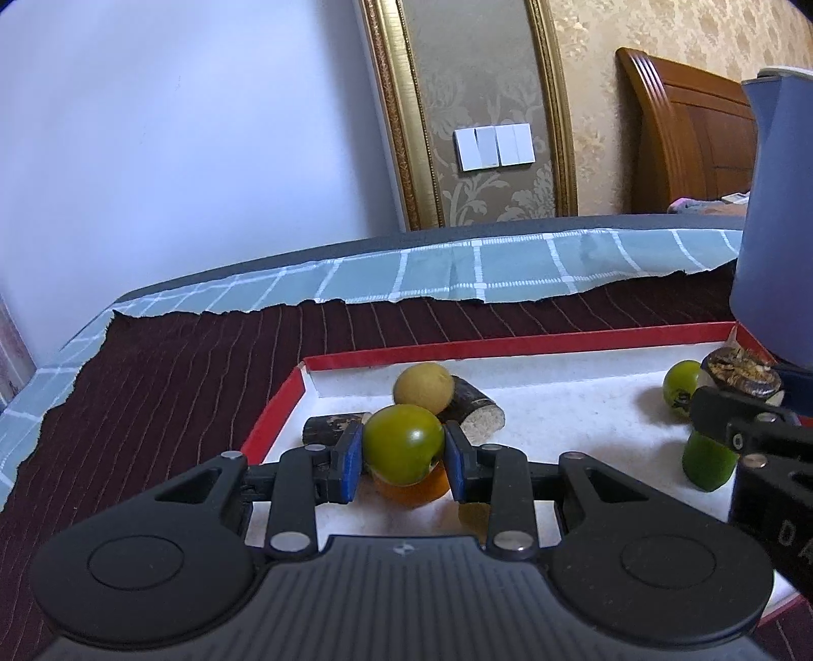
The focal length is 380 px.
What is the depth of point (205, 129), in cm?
67.5
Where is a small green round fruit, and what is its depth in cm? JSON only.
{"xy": [403, 443], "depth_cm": 13.4}
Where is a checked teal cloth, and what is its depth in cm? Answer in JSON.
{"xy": [458, 274], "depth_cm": 40.9}
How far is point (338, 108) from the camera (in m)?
0.706
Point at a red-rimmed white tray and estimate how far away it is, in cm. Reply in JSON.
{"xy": [508, 345], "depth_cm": 23.1}
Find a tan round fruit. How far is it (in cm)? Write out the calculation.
Position in the image: (424, 388)
Endpoints: (397, 377), (454, 394)
Span in the image = √((454 - 397)² + (394 - 377)²) = 59 px
Real span ≈ 2.9 cm
Depth = focal length × real span / span in the image = 380 × 2.9 / 59 = 18.7 cm
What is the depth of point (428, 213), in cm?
75.2
